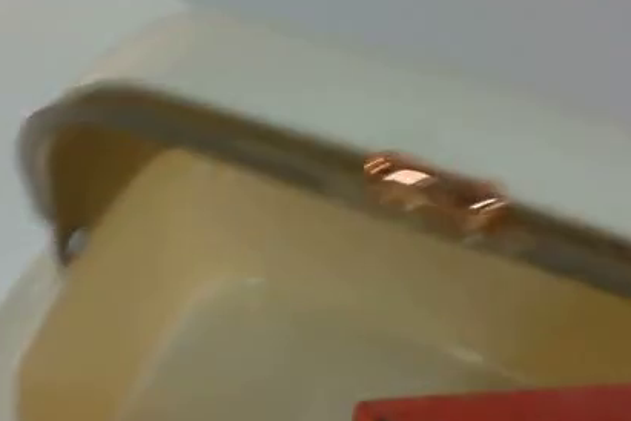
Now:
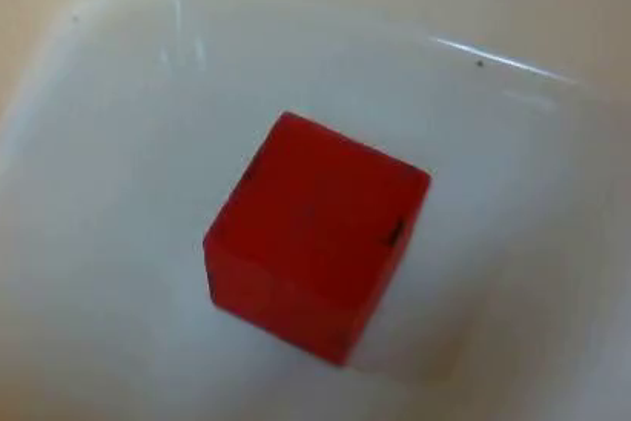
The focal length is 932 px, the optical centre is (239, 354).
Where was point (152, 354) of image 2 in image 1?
out of view
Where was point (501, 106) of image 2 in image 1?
[461, 372]
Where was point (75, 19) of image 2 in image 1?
[210, 295]
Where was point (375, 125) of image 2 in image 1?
[384, 375]
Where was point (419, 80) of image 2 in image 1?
[413, 351]
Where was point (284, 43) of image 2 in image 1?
[333, 321]
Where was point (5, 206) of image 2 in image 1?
[156, 400]
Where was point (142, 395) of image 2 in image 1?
out of view
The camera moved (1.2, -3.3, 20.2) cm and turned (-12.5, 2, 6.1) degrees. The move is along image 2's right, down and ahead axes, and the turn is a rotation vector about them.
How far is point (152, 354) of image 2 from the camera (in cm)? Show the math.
Match in image 1: out of view, so can't triangulate
Depth ≈ 30.7 cm
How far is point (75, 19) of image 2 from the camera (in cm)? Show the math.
Match in image 1: (210, 295)
Lens distortion: small
Corrected for the turn = (210, 295) rotated by (12.5, -2, -6.1) degrees = (158, 90)
Shift in x = 158 − 75 = 83 px
Pixels from centre = 158 − 239 = -81 px
Depth = (focal length × move right − pixels from centre × move ahead) ÷ shift = (932 × 1.2 − (-81) × 20.2) ÷ 83 = (1118.4 − (-1636.2)) ÷ 83 = 2754.6 ÷ 83 = 33.2 cm
